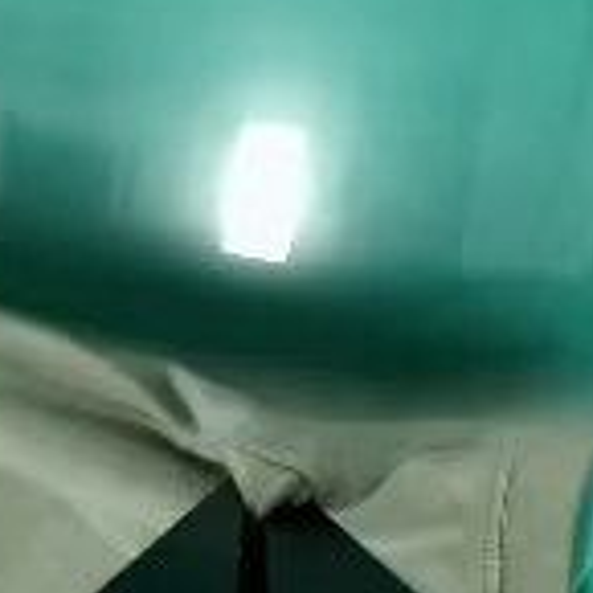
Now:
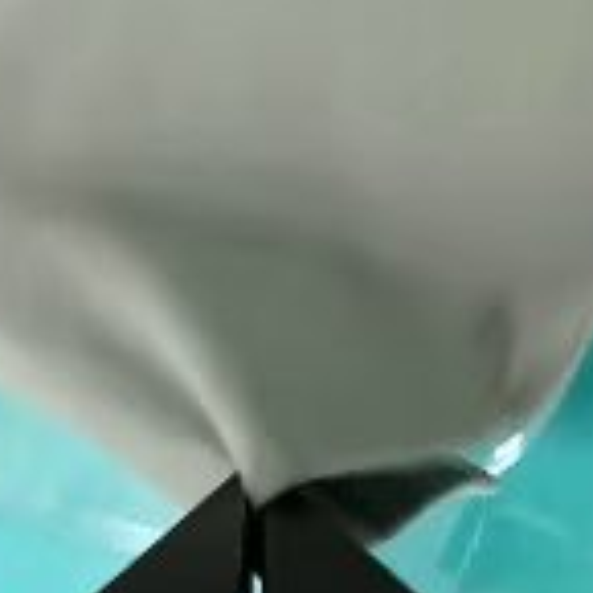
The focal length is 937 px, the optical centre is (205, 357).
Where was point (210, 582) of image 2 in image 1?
on the gripper
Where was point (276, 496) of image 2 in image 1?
on the gripper
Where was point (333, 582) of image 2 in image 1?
on the gripper
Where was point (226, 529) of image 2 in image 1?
on the gripper
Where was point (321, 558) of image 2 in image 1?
on the gripper
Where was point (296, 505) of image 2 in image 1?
on the gripper
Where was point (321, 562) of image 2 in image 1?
on the gripper
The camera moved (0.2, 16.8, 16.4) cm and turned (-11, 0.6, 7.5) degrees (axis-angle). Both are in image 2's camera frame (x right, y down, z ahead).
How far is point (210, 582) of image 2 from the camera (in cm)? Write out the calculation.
Match in image 1: it moves with the camera, so can't triangulate
Depth by eye ≈ 12.1 cm
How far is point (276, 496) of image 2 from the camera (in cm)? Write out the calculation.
Match in image 1: it moves with the camera, so can't triangulate
Depth by eye ≈ 15.5 cm
